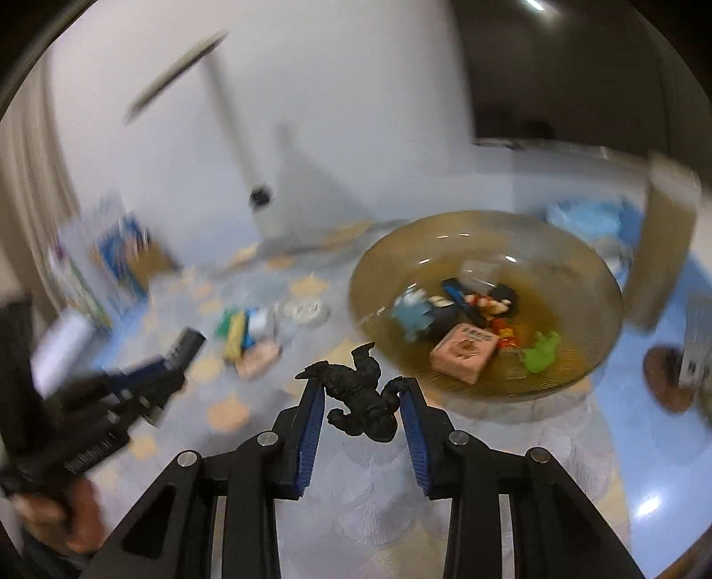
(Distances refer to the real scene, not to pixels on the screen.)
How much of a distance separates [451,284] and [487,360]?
114 millimetres

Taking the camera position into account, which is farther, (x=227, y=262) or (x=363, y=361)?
(x=227, y=262)

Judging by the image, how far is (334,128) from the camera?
1.233 ft

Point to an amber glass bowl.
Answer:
[382, 334]

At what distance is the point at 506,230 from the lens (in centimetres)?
29.5

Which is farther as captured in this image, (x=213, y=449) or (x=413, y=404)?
(x=213, y=449)

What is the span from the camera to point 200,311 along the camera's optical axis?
42.1 cm

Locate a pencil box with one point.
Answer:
[119, 263]

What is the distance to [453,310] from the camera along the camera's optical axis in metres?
0.245

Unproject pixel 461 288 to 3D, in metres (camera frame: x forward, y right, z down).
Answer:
(0.299, 0.117, -0.029)

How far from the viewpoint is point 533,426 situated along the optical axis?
0.177m

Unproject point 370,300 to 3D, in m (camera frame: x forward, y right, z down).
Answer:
(0.266, 0.011, -0.012)

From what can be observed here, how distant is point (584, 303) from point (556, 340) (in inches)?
2.66

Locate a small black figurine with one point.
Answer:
(363, 398)

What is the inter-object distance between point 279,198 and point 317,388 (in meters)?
0.453

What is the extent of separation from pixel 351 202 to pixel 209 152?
301mm

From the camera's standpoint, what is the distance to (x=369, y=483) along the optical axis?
18.1 centimetres

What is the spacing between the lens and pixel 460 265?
317 mm

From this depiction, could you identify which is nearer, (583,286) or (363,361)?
(363,361)

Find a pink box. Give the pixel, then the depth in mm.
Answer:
(464, 352), 217 mm

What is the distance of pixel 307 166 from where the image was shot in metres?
0.424

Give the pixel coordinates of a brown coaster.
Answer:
(668,379)
